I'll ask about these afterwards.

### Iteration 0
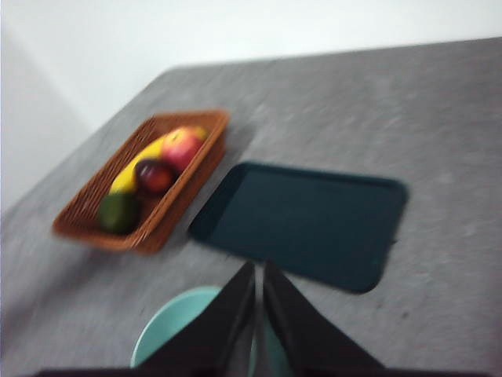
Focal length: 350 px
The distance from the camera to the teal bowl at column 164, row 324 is 35.9 centimetres.
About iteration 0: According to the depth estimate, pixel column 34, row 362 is 43.8 centimetres from the camera.

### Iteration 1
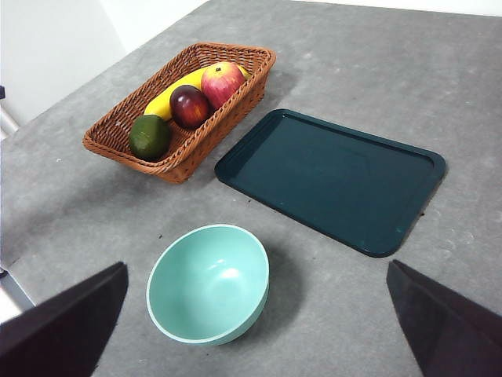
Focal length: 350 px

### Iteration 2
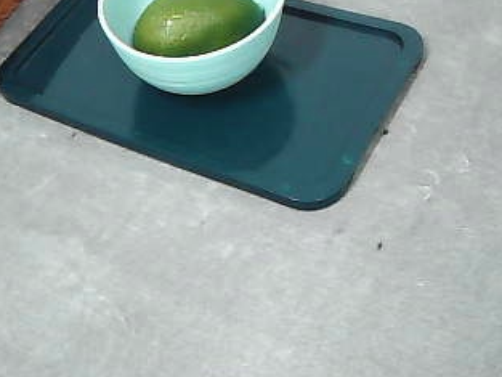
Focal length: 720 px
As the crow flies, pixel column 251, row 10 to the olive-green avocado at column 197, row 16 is 3.8 centimetres.

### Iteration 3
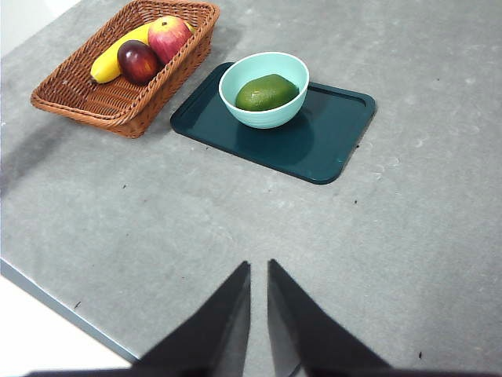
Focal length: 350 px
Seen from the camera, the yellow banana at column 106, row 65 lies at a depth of 56.5 centimetres.
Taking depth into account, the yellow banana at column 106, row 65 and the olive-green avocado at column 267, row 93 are 27.9 centimetres apart.
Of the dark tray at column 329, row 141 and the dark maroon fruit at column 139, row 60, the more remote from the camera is the dark maroon fruit.
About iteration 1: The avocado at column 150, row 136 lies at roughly 51.0 centimetres from the camera.

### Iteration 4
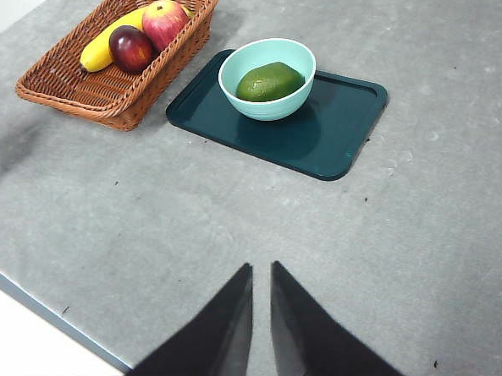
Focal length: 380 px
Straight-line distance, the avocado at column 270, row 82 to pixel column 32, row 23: 56.9 centimetres.
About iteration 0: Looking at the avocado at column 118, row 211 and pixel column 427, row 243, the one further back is the avocado at column 118, row 211.
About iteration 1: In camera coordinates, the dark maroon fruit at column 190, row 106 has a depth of 52.9 centimetres.
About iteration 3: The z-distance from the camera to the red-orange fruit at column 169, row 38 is 54.7 centimetres.
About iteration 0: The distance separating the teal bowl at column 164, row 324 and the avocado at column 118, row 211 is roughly 21.3 centimetres.
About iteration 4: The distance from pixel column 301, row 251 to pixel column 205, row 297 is 10.4 centimetres.
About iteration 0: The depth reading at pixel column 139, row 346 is 34.0 centimetres.
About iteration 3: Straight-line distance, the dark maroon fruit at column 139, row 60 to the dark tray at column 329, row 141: 31.4 centimetres.
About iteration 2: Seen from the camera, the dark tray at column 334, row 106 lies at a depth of 47.8 centimetres.
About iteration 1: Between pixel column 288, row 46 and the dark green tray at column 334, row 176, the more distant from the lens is pixel column 288, row 46.
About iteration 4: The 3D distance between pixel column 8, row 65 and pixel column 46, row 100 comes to 26.5 centimetres.
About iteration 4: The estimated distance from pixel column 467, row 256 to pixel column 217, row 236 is 24.6 centimetres.
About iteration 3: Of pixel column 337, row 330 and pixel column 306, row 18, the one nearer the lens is pixel column 337, row 330.
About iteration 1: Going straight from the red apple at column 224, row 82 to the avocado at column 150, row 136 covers 13.5 centimetres.
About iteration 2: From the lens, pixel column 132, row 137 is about 47.2 centimetres away.
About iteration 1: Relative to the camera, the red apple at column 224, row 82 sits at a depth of 53.2 centimetres.
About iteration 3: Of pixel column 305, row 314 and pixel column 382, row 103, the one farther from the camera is pixel column 382, row 103.
